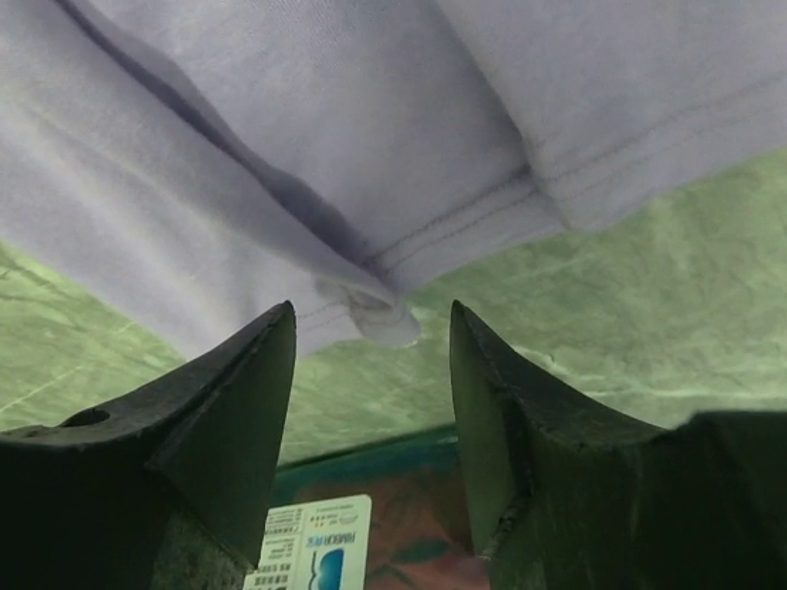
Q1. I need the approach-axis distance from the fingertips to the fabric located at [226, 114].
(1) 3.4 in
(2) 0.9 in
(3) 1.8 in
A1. 2

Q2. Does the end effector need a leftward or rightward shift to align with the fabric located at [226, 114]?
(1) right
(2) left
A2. 2

